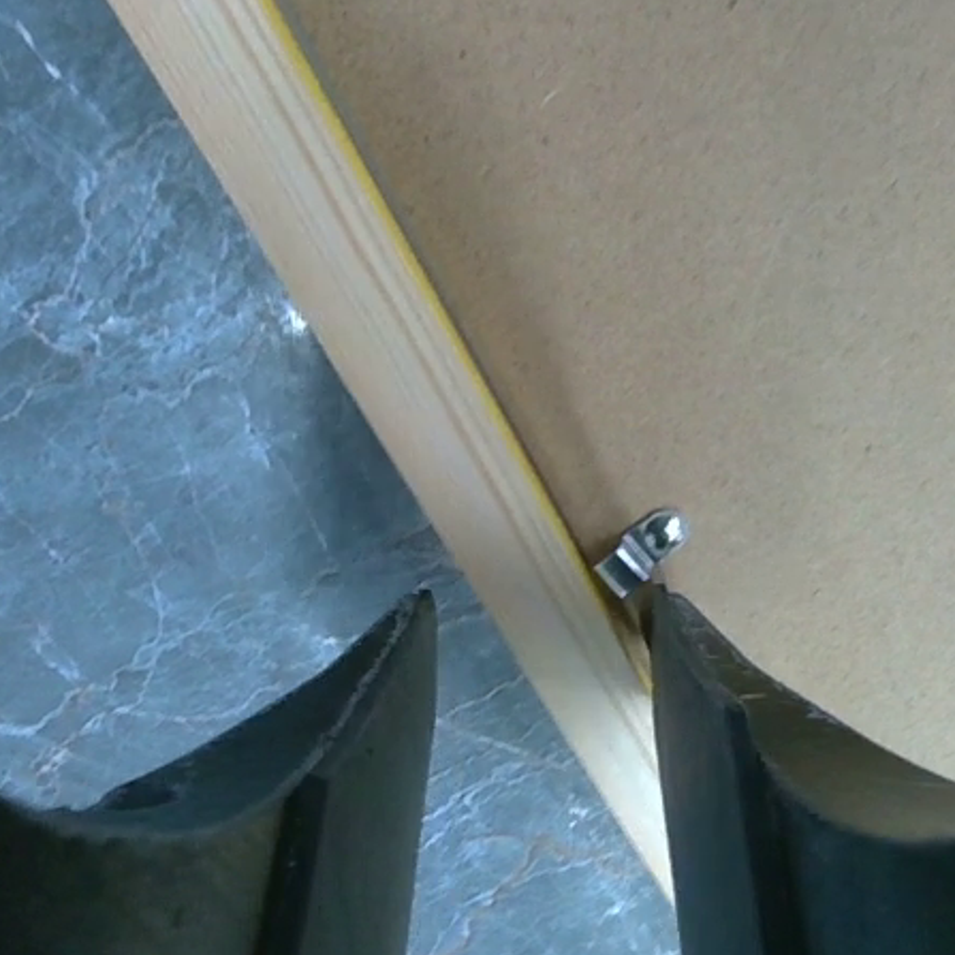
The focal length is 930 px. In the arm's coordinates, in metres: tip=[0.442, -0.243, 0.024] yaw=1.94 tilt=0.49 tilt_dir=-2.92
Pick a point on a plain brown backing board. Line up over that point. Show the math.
Plain brown backing board: at (938, 272)
Where the gripper would land: (543, 612)
Error right in the image ≈ 0.058 m
Error up in the image ≈ 0.054 m
Image right, in the arm's axes = (cos(yaw), sin(yaw)) = (cos(1.94), sin(1.94)) = (-0.361, 0.933)
Image up, in the arm's axes = (-sin(yaw), cos(yaw)) = (-0.933, -0.361)
Move = error right × image right + error up × image up = 0.058 × (-0.361, 0.933) + 0.054 × (-0.933, -0.361) = (-0.071, 0.035) m
Goal = tip + move = (0.442, -0.243) + (-0.071, 0.035) = (0.371, -0.208) m
Distance to move = √((-0.071)² + 0.035²) = 0.079 m
Lined up before the move (within 0.02 m)? 0.079 ≥ 0.02, so no
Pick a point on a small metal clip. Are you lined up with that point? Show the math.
Small metal clip: at (656, 533)
Where the gripper would land: (543, 612)
Error right in the image ≈ 0.019 m
Error up in the image ≈ 0.012 m
Image right, in the arm's axes = (cos(yaw), sin(yaw)) = (cos(1.94), sin(1.94)) = (-0.361, 0.933)
Image up, in the arm's axes = (-sin(yaw), cos(yaw)) = (-0.933, -0.361)
Move = error right × image right + error up × image up = 0.019 × (-0.361, 0.933) + 0.012 × (-0.933, -0.361) = (-0.018, 0.013) m
Goal = tip + move = (0.442, -0.243) + (-0.018, 0.013) = (0.424, -0.230) m
Distance to move = √((-0.018)² + 0.013²) = 0.022 m
Lined up (within 0.02 m)? 0.022 ≥ 0.02, so no
